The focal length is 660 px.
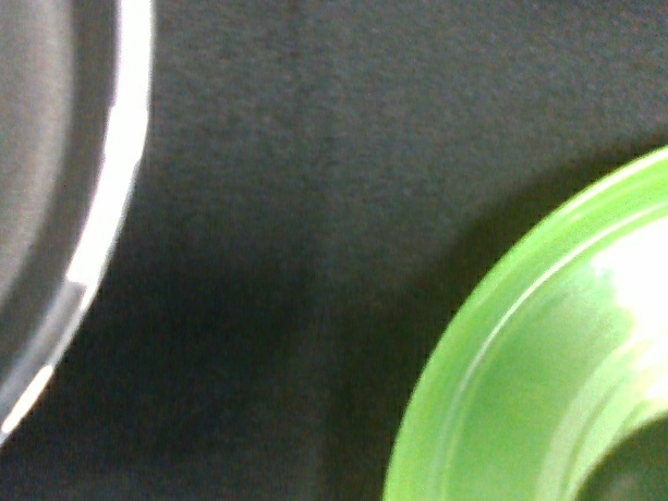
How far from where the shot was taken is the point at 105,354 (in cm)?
15.5

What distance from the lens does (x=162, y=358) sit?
15.5cm

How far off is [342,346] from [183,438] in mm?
43

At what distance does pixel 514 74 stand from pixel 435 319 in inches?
2.36

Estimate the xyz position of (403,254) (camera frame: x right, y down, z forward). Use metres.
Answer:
(0.016, 0.001, 0.155)

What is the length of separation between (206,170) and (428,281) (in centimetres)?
5.8

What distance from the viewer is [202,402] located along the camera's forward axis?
155 mm

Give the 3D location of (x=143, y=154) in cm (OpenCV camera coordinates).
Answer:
(-4.5, -2.3, 15.6)

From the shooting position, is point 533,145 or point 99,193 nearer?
point 99,193

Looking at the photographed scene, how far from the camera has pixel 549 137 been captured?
15.5 centimetres

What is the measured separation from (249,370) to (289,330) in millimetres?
13

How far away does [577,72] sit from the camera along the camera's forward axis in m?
0.15

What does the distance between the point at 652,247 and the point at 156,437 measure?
0.399ft

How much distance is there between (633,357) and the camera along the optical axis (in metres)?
0.15

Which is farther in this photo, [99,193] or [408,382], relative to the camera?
[408,382]

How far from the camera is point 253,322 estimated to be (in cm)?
15.5

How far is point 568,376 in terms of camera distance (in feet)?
0.50

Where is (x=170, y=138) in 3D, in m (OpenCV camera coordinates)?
(-0.038, -0.026, 0.156)

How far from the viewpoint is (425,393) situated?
0.14 metres

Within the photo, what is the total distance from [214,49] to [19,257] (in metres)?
0.07
